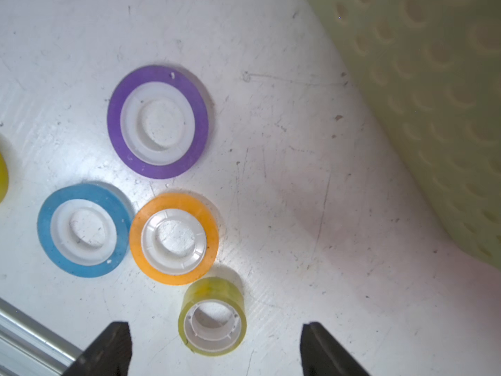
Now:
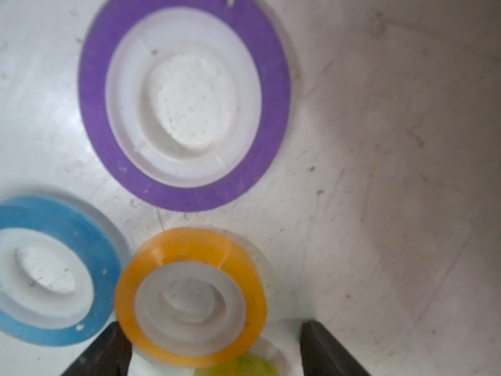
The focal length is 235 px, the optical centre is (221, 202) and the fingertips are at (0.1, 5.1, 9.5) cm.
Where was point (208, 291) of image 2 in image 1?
[184, 233]
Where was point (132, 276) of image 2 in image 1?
[138, 222]
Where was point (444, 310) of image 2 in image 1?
[331, 230]
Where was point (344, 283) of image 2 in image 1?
[265, 218]
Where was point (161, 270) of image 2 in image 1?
[154, 216]
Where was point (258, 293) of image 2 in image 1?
[212, 228]
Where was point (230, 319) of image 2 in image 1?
[199, 248]
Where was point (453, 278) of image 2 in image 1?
[329, 206]
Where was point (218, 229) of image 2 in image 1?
[186, 191]
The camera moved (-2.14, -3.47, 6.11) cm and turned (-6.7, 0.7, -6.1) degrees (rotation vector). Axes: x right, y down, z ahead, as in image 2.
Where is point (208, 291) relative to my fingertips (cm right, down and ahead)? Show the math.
In image 1: (184, 233)
Lens distortion: small
Without the rotation = (184, 233) rotated by (6.7, -0.7, 6.1) degrees = (180, 201)
Parallax in y = 201 - 291 = -90 px
Pixels from centre = 201 - 202 = -1 px
Depth = (focal length * move down - pixels from centre * move ahead) / parallax = (235 * (-3.47) - (-1) * 6.11) / (-90) = (-815.45 - (-6.11)) / (-90) = -809.34 / (-90) = 9.0 cm
Right of the camera: about -0.5 cm
Down from the camera: about 3.2 cm
Offset = (right, down, depth) - fingertips = (-0.5, 3.2, 9.0) - (0.1, 5.1, 9.5) = (-0.6, -1.9, -0.5) cm
Between the fingers? no
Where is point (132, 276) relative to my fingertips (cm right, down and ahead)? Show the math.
In image 1: (138, 222)
Lens distortion: small
Without the rotation = (138, 222) rotated by (6.7, -0.7, 6.1) degrees = (135, 185)
Parallax in y = 185 - 276 = -91 px
Pixels from centre = 185 - 202 = -17 px
Depth = (focal length * move down - pixels from centre * move ahead) / parallax = (235 * (-3.47) - (-17) * 6.11) / (-91) = (-815.45 - (-103.87)) / (-91) = -711.58 / (-91) = 7.8 cm
Right of the camera: about -2.9 cm
Down from the camera: about 2.3 cm
Offset = (right, down, depth) - fingertips = (-2.9, 2.3, 7.8) - (0.1, 5.1, 9.5) = (-3.0, -2.8, -1.7) cm
Between the fingers? no
